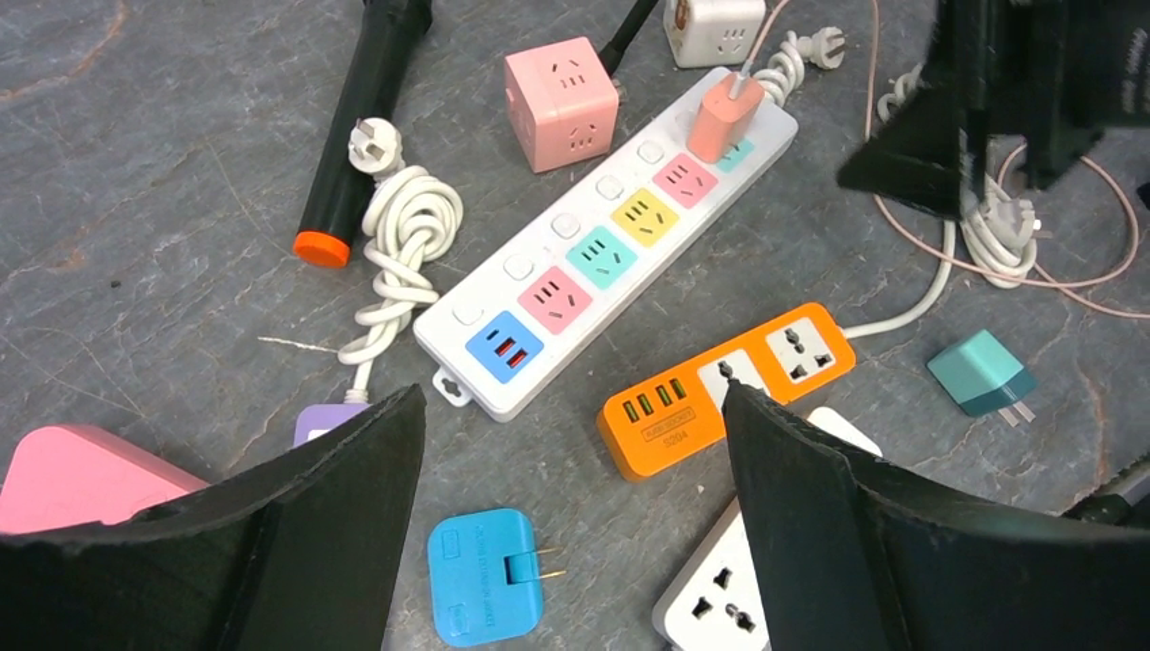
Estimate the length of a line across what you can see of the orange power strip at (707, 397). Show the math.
Physical size ≈ 16.2 cm
Edge pixels: (609, 447), (841, 331)
Apparent size = √((841 - 609)² + (447 - 331)²) = 259 px
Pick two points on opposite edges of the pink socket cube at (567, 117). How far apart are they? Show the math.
Physical size ≈ 7.6 cm
Edge pixels: (546, 47), (580, 160)
Apparent size = √((580 - 546)² + (160 - 47)²) = 118 px
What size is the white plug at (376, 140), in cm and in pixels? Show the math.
Physical size ≈ 3.6 cm
Edge pixels: (376, 118), (376, 176)
Apparent size = 176 - 118 = 58 px
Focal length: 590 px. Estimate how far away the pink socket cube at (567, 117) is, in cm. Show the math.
Distance from the camera = focal length · physical size / apparent size = 590 · 7.6 / 118 = 38.0 cm
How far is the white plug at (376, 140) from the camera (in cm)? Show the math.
Distance from the camera = focal length · physical size / apparent size = 590 · 3.6 / 58 = 36.6 cm
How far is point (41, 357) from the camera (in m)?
0.346
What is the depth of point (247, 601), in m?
0.070
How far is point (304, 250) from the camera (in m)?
0.360
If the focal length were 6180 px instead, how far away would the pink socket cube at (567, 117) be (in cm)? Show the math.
Distance from the camera = focal length · physical size / apparent size = 6180 · 7.6 / 118 = 398.0 cm
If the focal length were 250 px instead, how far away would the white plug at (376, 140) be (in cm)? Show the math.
Distance from the camera = focal length · physical size / apparent size = 250 · 3.6 / 58 = 15.5 cm
